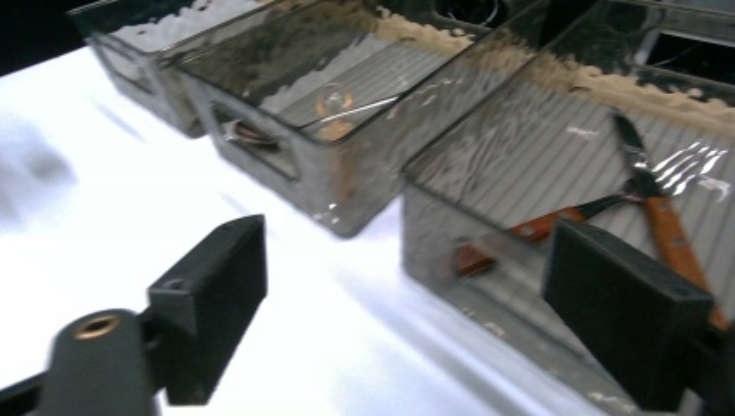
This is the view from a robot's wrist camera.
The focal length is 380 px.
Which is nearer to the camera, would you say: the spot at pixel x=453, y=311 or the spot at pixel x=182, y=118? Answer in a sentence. Between the spot at pixel x=453, y=311 and the spot at pixel x=182, y=118, the one that comes first in depth is the spot at pixel x=453, y=311.
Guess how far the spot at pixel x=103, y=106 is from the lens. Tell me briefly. The depth of the spot at pixel x=103, y=106 is 37.4 cm.
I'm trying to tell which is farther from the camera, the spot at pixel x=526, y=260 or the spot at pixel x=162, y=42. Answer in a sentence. Of the spot at pixel x=526, y=260 and the spot at pixel x=162, y=42, the camera is farther from the spot at pixel x=162, y=42.
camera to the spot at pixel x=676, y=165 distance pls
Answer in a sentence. In this image, the depth of the spot at pixel x=676, y=165 is roughly 26.0 cm.
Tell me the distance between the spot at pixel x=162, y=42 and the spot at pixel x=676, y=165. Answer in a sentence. The straight-line distance between the spot at pixel x=162, y=42 and the spot at pixel x=676, y=165 is 48.6 cm.
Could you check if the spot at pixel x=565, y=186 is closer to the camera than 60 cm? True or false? True.
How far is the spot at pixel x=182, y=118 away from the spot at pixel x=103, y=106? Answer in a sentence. Measured point to point, the spot at pixel x=182, y=118 and the spot at pixel x=103, y=106 are 13.1 cm apart.
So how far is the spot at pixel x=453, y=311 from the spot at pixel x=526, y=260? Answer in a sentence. The distance from the spot at pixel x=453, y=311 to the spot at pixel x=526, y=260 is 7.4 cm.
